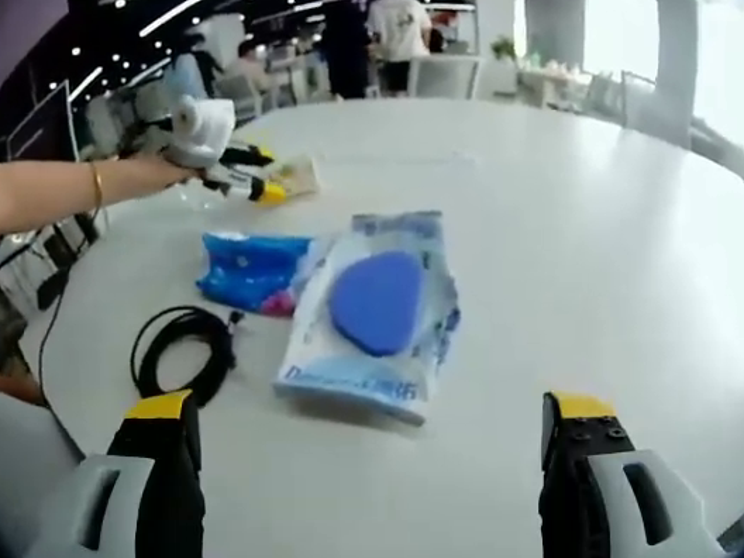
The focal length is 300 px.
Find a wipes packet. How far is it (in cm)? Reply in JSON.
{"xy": [331, 368], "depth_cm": 19.9}
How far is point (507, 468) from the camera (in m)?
0.139
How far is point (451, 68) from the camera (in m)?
1.306
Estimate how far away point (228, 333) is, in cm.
23.2
